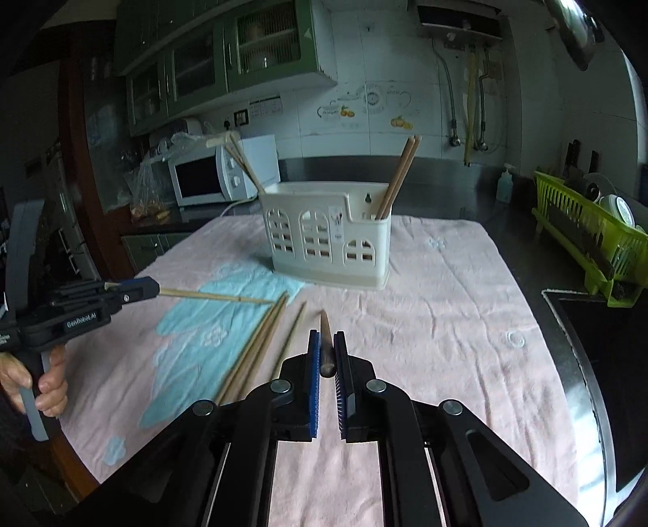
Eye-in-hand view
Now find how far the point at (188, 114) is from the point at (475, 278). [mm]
1350 millimetres or so.
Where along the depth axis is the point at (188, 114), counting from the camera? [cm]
Close to 91.8 centimetres.
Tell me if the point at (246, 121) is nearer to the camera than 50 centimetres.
No.
